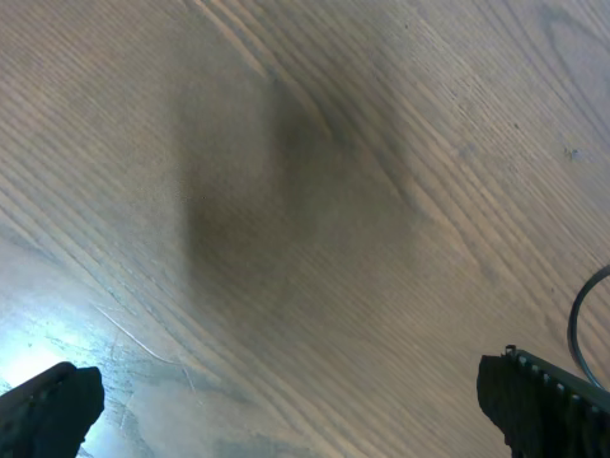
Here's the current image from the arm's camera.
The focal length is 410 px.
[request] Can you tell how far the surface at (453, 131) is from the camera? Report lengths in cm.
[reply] The depth is 34.4 centimetres.
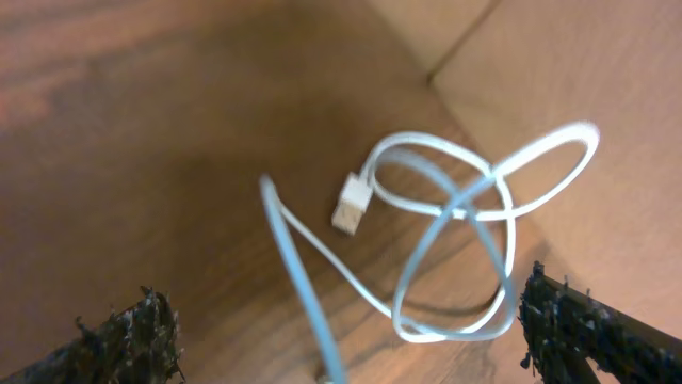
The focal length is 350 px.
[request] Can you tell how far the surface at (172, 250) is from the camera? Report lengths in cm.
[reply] The depth is 14.5 centimetres.
